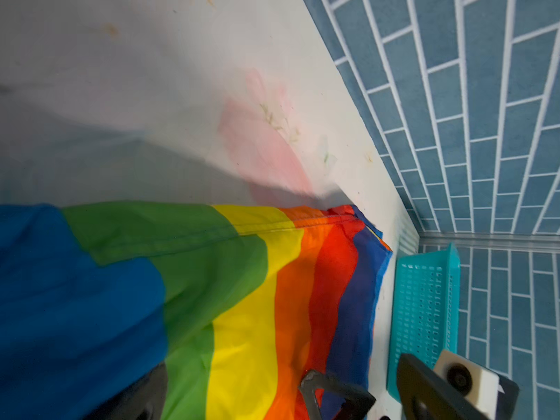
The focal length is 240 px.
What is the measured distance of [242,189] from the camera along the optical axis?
0.200 meters

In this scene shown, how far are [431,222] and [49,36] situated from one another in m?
0.816

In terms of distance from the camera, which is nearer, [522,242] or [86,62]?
[86,62]

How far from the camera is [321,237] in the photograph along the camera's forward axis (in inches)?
9.80

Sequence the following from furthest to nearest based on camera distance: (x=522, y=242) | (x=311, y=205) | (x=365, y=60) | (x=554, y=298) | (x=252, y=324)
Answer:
(x=522, y=242)
(x=554, y=298)
(x=365, y=60)
(x=311, y=205)
(x=252, y=324)

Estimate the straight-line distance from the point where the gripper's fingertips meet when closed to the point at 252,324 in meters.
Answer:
0.089

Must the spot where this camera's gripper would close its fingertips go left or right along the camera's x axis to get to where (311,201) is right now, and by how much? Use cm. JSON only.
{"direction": "right", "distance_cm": 3.7}

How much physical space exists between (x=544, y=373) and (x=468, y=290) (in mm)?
209

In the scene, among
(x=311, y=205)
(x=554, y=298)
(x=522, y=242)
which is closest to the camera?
(x=311, y=205)

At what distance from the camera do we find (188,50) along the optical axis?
0.167m

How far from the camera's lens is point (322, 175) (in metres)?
0.300

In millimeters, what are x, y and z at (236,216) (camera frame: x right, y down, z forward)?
(-27, 5, 146)

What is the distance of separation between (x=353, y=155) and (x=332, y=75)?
11.1cm

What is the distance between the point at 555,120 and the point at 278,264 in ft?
1.462

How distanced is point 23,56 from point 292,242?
166 millimetres

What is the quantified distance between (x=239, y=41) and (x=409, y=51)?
235 millimetres

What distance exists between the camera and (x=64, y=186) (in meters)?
0.116

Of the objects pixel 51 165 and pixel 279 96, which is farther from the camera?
pixel 279 96

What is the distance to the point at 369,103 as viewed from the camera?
39.4 centimetres

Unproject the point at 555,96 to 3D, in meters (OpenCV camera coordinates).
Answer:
(0.350, -0.134, 0.307)

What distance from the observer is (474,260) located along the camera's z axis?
2.200ft

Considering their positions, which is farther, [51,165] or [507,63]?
[507,63]

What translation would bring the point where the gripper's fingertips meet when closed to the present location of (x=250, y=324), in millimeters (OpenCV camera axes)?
(-22, 23, 81)

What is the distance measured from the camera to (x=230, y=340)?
0.154 meters

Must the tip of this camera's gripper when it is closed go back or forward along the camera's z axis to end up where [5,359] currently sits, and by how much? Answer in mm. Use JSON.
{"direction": "back", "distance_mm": 24}

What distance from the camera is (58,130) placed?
11.5cm

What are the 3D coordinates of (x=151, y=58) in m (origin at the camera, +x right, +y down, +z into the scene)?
(-0.077, -0.084, 0.148)
